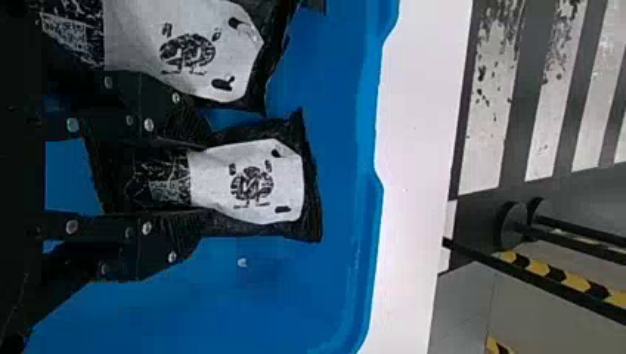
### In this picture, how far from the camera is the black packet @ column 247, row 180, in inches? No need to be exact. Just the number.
7

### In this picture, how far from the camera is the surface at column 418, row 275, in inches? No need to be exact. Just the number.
13

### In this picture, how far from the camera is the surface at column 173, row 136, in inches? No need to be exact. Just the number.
6

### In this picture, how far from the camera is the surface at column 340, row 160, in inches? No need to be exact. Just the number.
7

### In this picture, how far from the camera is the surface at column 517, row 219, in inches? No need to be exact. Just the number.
81

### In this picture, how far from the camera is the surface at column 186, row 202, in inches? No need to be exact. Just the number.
7

